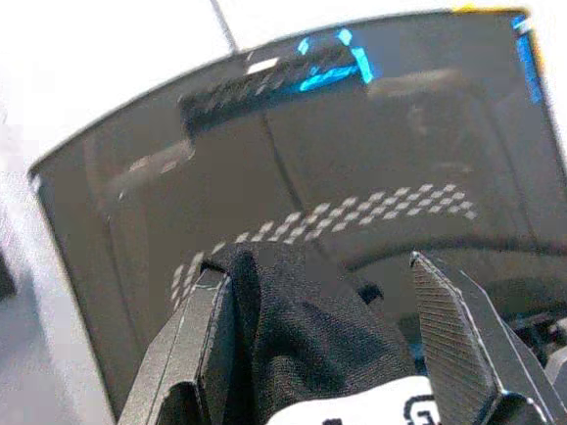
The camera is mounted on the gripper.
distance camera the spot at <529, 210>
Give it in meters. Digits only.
0.33
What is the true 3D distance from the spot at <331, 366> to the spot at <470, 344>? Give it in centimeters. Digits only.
3
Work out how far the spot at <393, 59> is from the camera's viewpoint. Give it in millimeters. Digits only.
309
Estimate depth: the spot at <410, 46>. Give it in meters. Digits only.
0.31
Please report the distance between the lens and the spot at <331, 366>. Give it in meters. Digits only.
0.09
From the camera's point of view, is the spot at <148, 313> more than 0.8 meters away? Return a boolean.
False
